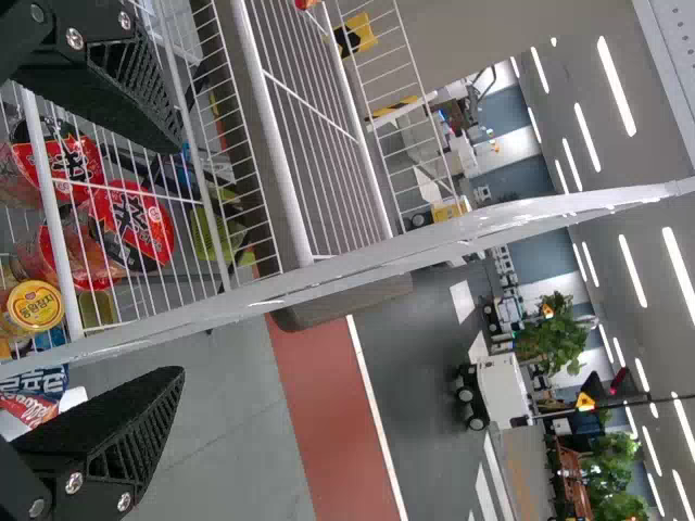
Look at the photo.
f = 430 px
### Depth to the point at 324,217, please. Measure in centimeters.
~39.8 centimeters

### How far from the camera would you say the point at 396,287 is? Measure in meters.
~1.121 meters

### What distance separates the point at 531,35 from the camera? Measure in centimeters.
~200.4 centimeters

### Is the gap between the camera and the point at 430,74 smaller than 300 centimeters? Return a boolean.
True

